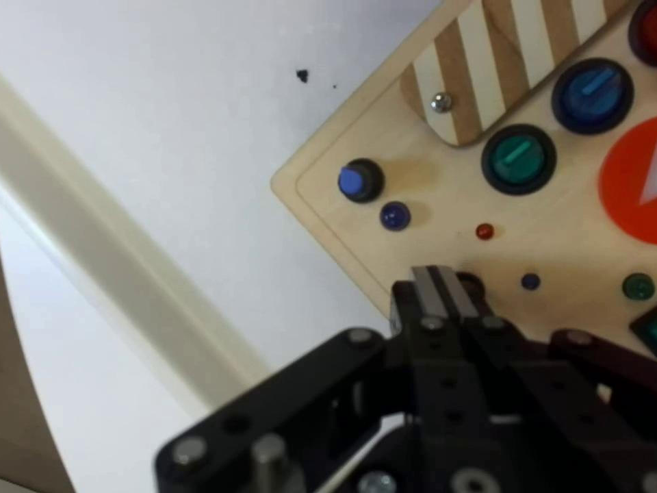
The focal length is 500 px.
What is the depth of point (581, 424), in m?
0.088
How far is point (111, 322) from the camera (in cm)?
22.9
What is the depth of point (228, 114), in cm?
22.1
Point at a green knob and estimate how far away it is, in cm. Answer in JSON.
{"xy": [520, 159], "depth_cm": 15.9}
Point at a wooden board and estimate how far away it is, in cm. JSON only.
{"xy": [560, 240], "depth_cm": 16.4}
